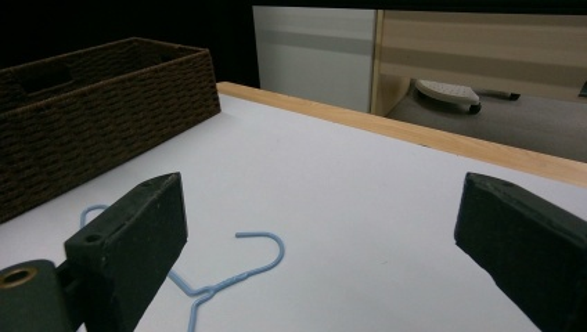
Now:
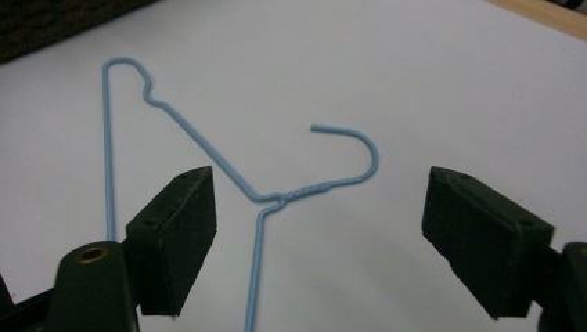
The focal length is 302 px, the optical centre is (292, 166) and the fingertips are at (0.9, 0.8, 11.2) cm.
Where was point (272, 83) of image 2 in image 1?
[209, 207]
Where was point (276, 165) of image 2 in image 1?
[208, 266]
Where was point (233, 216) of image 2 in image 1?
[172, 311]
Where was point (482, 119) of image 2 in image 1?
[360, 209]
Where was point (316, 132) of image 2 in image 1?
[239, 237]
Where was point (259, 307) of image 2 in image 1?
out of view
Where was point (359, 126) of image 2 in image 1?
[270, 228]
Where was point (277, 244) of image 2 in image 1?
[206, 325]
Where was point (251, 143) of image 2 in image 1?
[190, 253]
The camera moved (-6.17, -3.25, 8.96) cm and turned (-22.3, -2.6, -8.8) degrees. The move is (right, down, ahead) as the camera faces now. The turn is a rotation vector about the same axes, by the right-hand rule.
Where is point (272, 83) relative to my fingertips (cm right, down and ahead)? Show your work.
Match in image 1: (209, 207)
Lens distortion: small
Corrected for the turn = (209, 207) rotated by (22.3, 2.6, 8.8) degrees = (225, 76)
Disparity in x = 225 - 272 = -47 px
Pixels from centre = 225 - 292 = -67 px
Depth = (focal length * move right - pixels from centre * move ahead) / disparity = (302 * (-6.17) - (-67) * 8.96) / (-47) = (-1863.34 - (-600.32)) / (-47) = -1263.02 / (-47) = 26.9 cm
Right of the camera = (x - centre x) * depth / focal length = (272 - 292) * 26.9 / 302 = -1.8 cm
Down from the camera = (y - centre y) * depth / focal length = (83 - 166) * 26.9 / 302 = -7.4 cm
Offset = (right, down, depth) - fingertips = (-1.8, -7.4, 26.9) - (0.9, 0.8, 11.2) = (-2.7, -8.2, 15.7) cm
Between the fingers? no
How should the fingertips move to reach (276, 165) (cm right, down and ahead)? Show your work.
Match in image 1: (208, 266)
Lens distortion: small
Corrected for the turn = (208, 266) rotated by (22.3, 2.6, 8.8) degrees = (221, 133)
Disparity in x = 221 - 276 = -55 px
Pixels from centre = 221 - 292 = -71 px
Depth = (focal length * move right - pixels from centre * move ahead) / disparity = (302 * (-6.17) - (-71) * 8.96) / (-55) = (-1863.34 - (-636.16)) / (-55) = -1227.18 / (-55) = 22.3 cm
Right of the camera = (x - centre x) * depth / focal length = (276 - 292) * 22.3 / 302 = -1.2 cm
Down from the camera = (y - centre y) * depth / focal length = (165 - 166) * 22.3 / 302 = -0.1 cm
Offset = (right, down, depth) - fingertips = (-1.2, -0.1, 22.3) - (0.9, 0.8, 11.2) = (-2.1, -0.9, 11.1) cm
Between the fingers? no
